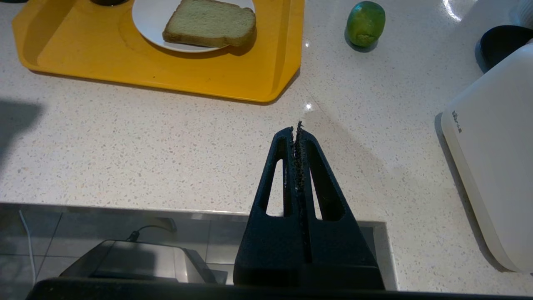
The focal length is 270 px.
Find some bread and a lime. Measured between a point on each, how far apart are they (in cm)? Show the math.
Bread: at (209, 22), depth ~ 42.4 cm
Lime: at (365, 23), depth ~ 43.7 cm
Difference across the image ~ 25.3 cm
Depth difference = 43.7 - 42.4 = 1.3 cm
Total distance = sqrt(difference across the image**2 + depth difference**2) = sqrt(25.3**2 + 1.3**2) = 25.3 cm
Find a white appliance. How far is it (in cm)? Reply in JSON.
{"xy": [495, 154], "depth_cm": 30.9}
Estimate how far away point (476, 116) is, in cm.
33.5
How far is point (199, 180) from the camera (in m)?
0.34
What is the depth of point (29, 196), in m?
0.31
